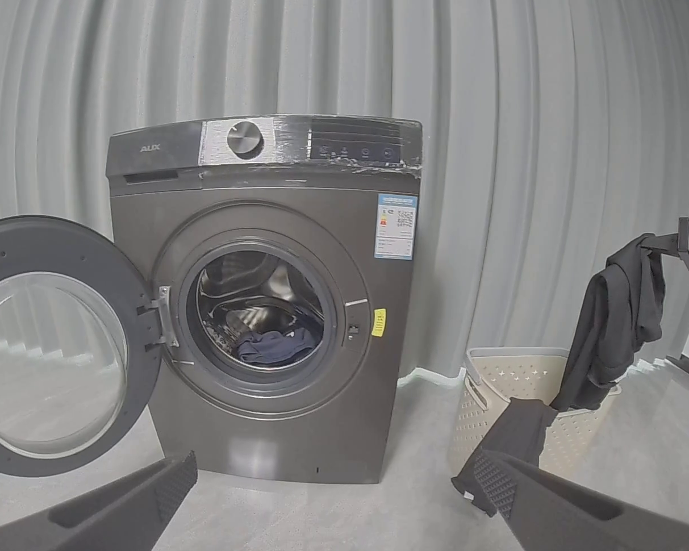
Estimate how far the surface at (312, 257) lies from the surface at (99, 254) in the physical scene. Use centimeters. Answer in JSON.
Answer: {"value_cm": 36.9}
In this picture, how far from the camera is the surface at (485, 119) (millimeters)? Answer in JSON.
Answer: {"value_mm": 965}
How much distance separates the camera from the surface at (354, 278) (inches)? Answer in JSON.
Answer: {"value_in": 21.0}
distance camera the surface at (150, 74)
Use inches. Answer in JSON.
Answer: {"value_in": 33.2}
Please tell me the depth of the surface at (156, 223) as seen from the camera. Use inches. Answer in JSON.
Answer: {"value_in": 19.5}
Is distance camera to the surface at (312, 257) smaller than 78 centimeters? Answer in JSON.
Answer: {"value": true}
